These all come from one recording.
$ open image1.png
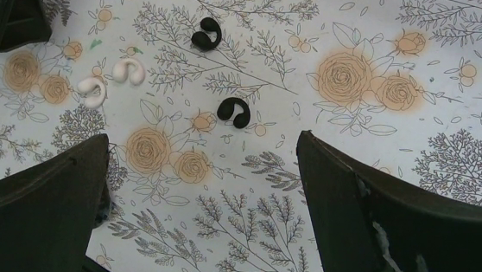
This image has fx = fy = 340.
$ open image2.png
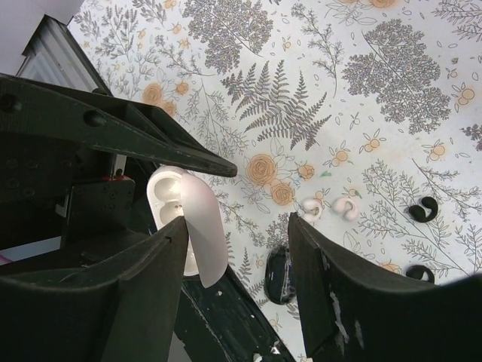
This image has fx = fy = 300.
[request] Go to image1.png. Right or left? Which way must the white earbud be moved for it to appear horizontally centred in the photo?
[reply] right
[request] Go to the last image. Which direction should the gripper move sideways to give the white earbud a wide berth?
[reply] left
